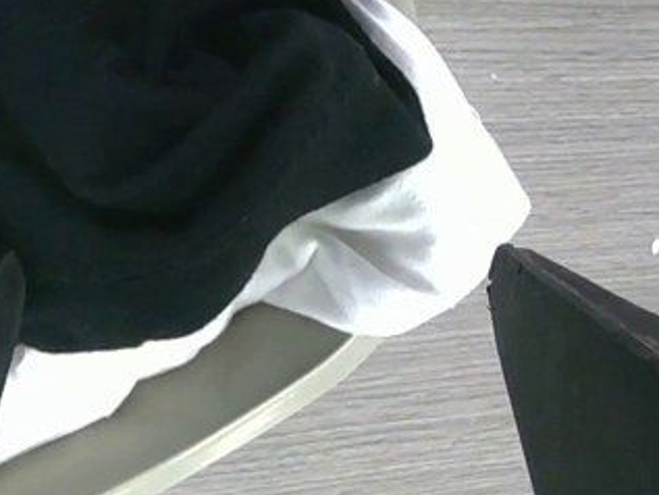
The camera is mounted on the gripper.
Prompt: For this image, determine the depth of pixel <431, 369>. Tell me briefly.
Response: Looking through the camera, pixel <431, 369> is about 29.2 cm away.

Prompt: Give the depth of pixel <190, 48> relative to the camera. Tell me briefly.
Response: Looking through the camera, pixel <190, 48> is about 13.5 cm away.

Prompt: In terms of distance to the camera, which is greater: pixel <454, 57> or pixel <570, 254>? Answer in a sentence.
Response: Measured from the camera, the farther of pixel <454, 57> and pixel <570, 254> is pixel <570, 254>.

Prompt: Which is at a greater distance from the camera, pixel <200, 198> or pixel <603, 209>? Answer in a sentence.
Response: Comparing pixel <200, 198> with pixel <603, 209>, the object at greater depth is pixel <603, 209>.

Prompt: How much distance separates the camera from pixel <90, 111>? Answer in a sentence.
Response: From the look of it, pixel <90, 111> is 11.7 cm from the camera.

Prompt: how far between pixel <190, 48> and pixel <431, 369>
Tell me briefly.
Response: As the crow flies, pixel <190, 48> to pixel <431, 369> is 18.4 cm.

